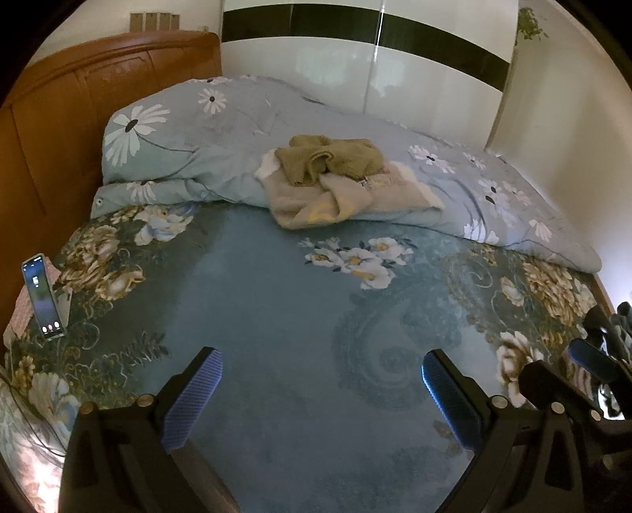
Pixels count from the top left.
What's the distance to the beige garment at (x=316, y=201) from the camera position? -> 47 centimetres
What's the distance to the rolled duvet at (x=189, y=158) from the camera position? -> 48 centimetres
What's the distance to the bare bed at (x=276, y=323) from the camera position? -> 35 centimetres
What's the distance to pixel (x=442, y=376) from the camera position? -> 8 centimetres
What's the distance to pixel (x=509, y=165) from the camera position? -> 104 centimetres
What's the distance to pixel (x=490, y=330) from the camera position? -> 35 centimetres
